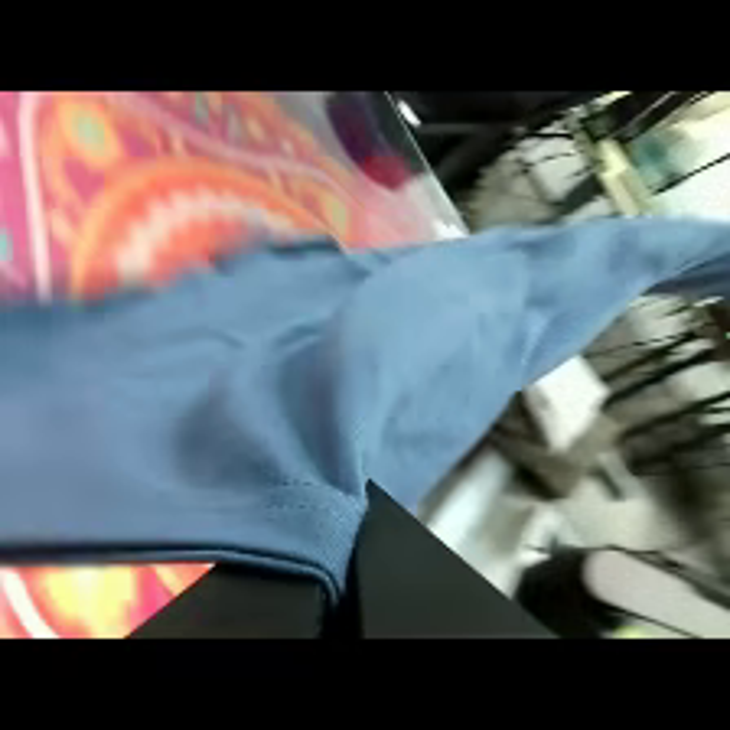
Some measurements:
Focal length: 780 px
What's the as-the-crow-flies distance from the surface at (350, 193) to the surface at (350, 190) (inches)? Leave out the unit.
0.3

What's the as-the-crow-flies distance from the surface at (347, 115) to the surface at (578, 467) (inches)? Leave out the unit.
22.5

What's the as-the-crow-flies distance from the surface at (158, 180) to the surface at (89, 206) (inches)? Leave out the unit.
3.9

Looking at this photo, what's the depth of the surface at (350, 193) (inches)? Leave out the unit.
38.2

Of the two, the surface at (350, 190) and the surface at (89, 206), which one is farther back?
surface at (350, 190)

